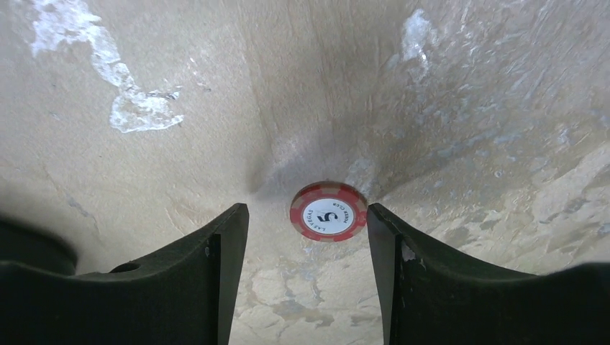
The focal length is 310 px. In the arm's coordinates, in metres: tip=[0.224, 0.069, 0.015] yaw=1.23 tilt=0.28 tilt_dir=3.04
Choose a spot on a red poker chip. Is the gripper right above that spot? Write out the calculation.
Red poker chip: pixel (329, 204)
Going straight down, the gripper lands at: (308, 199)
Offset right in the picture ≈ 0.010 m
Offset up in the picture ≈ -0.003 m
Picture right, in the arm's axes = (cos(yaw), sin(yaw)) = (cos(1.23), sin(1.23)) = (0.334, 0.942)
Picture up, in the arm's axes = (-sin(yaw), cos(yaw)) = (-0.942, 0.334)
Move = offset right * picture right + offset up * picture up = 0.010 * (0.334, 0.942) + (-0.003) * (-0.942, 0.334) = (0.006, 0.008) m
Target = tip + move = (0.224, 0.069) + (0.006, 0.008) = (0.230, 0.077) m
Distance to move = sqrt(0.006^2 + 0.008^2) = 0.010 m
Lined up (within 0.02 m)? 0.010 < 0.02, so yes
